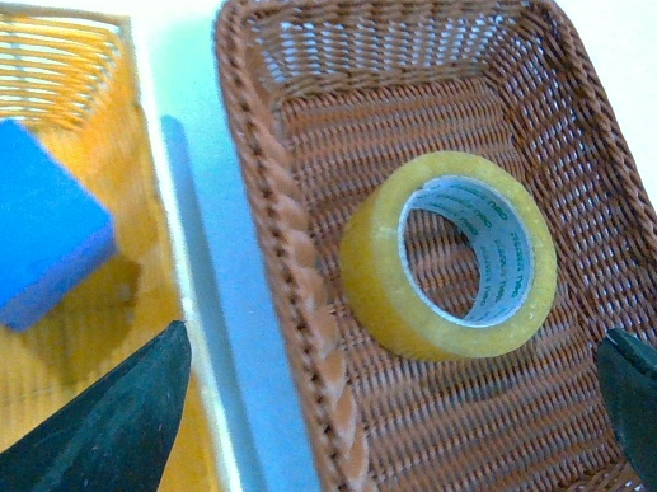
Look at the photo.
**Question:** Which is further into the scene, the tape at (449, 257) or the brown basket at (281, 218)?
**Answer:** Of the tape at (449, 257) and the brown basket at (281, 218), the camera is farther from the tape.

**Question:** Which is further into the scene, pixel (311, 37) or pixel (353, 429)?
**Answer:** Of pixel (311, 37) and pixel (353, 429), the camera is farther from pixel (311, 37).

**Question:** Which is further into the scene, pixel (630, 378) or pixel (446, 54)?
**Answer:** Of pixel (630, 378) and pixel (446, 54), the camera is farther from pixel (446, 54).

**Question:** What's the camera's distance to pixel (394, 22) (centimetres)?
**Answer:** From the lens, pixel (394, 22) is about 31.4 cm away.

